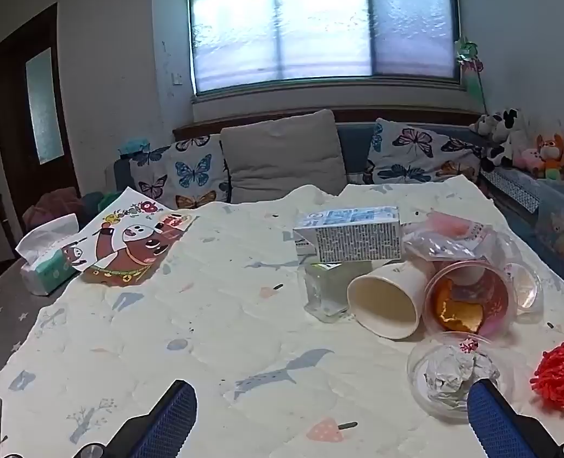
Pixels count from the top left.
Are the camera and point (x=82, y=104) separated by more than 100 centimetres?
Yes.
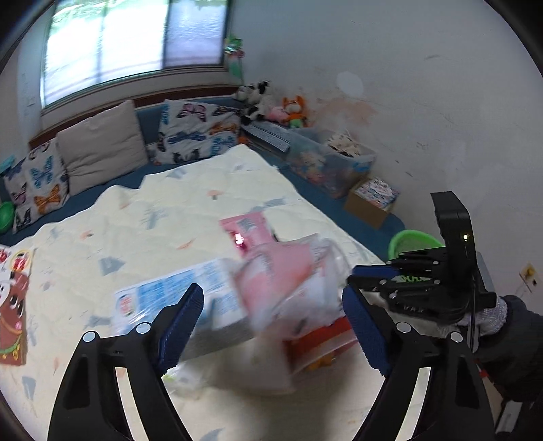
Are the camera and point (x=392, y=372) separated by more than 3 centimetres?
Yes.
